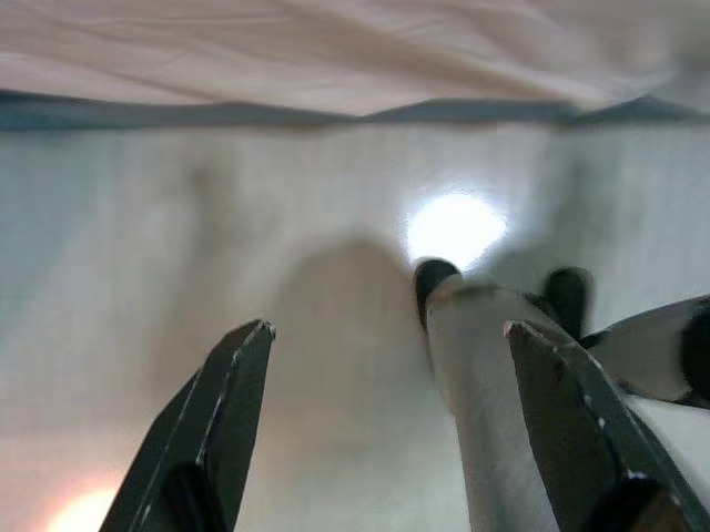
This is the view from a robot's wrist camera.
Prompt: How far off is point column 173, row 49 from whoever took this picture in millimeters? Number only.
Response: 323

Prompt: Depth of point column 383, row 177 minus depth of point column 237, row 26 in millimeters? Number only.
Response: 312

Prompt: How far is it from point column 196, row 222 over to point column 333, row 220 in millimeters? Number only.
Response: 182

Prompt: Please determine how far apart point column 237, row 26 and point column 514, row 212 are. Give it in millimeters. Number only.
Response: 448

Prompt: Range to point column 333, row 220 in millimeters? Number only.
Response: 601

